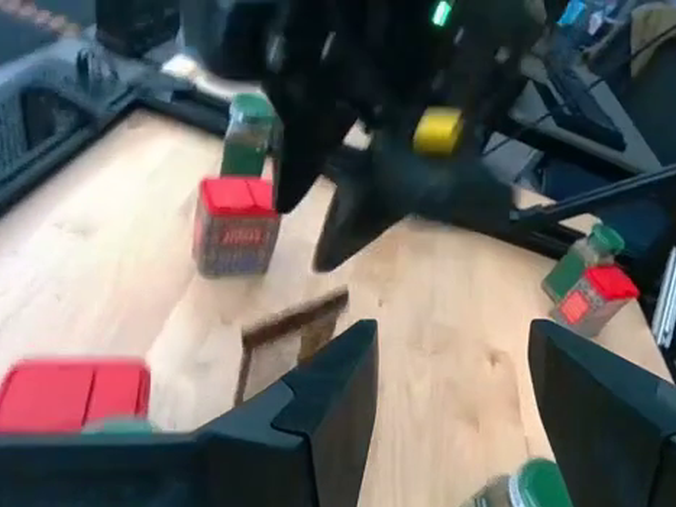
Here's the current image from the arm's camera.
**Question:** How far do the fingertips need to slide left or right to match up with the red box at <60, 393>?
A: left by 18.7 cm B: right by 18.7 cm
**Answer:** A

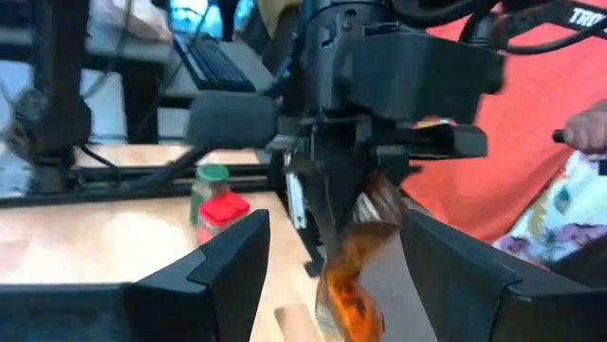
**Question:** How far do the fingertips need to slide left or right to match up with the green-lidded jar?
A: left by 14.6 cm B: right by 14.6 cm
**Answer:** A

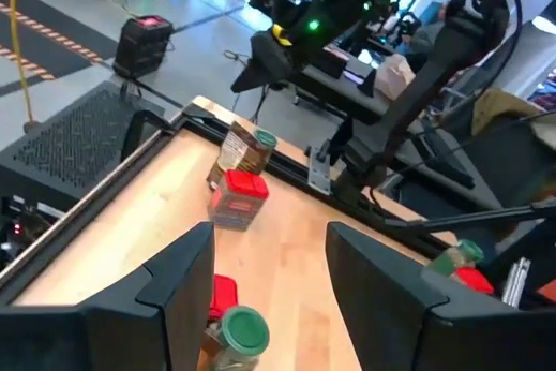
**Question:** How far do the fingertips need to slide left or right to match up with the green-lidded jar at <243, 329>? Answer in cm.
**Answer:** left by 0.6 cm

